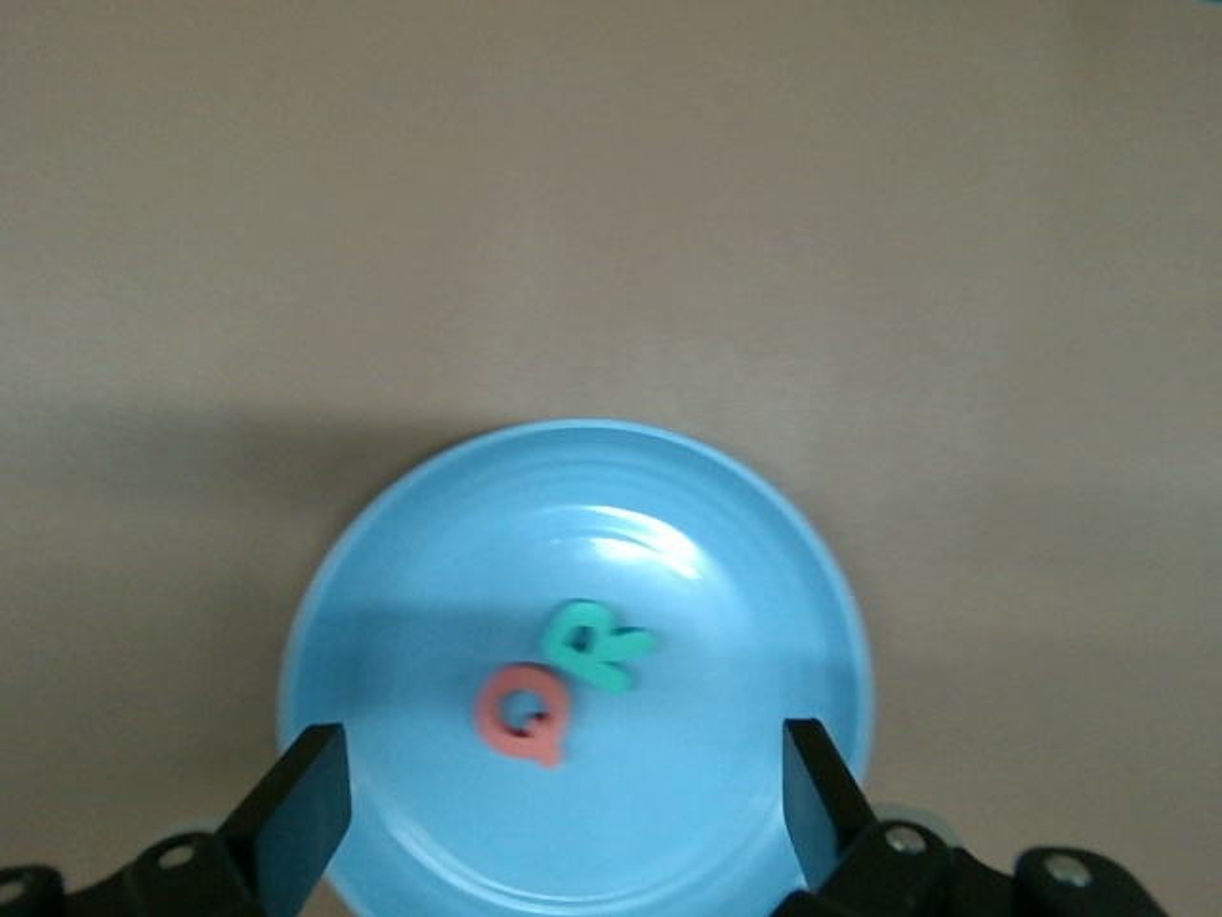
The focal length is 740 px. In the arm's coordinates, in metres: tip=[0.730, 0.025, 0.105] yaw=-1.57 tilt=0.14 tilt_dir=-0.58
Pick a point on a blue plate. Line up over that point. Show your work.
Blue plate: at (631, 520)
Going straight down, the gripper lands at: (561, 633)
Error right in the image ≈ 0.025 m
Error up in the image ≈ 0.039 m
Image right, in the arm's axes = (cos(yaw), sin(yaw)) = (cos(-1.57), sin(-1.57)) = (0.001, -1.000)
Image up, in the arm's axes = (-sin(yaw), cos(yaw)) = (1.000, 0.001)
Move = error right × image right + error up × image up = 0.025 × (0.001, -1.000) + 0.039 × (1.000, 0.001) = (0.039, -0.025) m
Target = tip + move = (0.730, 0.025) + (0.039, -0.025) = (0.769, 0.000) m
Length of the move = √(0.039² + (-0.025)²) = 0.046 m
Lined up to begin with (within 0.02 m)? 0.046 ≥ 0.02, so no
